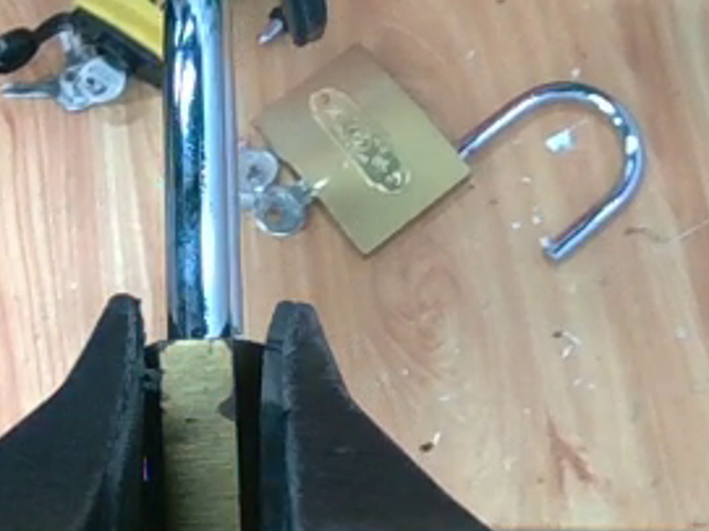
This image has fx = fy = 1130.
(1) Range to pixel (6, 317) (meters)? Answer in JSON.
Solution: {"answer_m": 0.409}
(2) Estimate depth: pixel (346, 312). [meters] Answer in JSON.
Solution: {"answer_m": 0.406}
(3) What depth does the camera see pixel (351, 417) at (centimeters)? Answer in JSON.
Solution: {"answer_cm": 10.4}
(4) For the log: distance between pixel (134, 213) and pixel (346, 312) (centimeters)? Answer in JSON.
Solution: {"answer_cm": 8.8}
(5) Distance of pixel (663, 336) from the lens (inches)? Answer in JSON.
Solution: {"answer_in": 15.9}
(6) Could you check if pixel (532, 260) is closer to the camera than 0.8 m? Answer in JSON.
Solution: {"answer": true}
